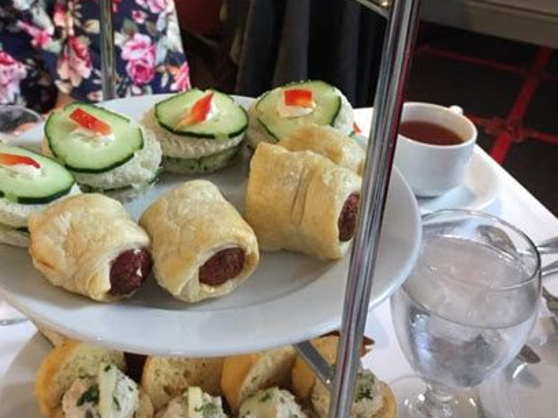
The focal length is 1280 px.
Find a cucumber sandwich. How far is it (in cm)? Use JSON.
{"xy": [4, 190], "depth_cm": 61.5}
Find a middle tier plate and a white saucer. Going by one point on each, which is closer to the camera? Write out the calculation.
Middle tier plate: pixel (218, 321), depth ~ 56.8 cm
White saucer: pixel (468, 189), depth ~ 93.9 cm
Compare the depths: 56.8 < 93.9
Closer to the camera: middle tier plate
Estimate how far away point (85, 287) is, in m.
0.57
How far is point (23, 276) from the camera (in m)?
0.60
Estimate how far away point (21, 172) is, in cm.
63.1
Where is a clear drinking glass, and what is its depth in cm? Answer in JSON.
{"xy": [460, 328], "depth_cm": 69.0}
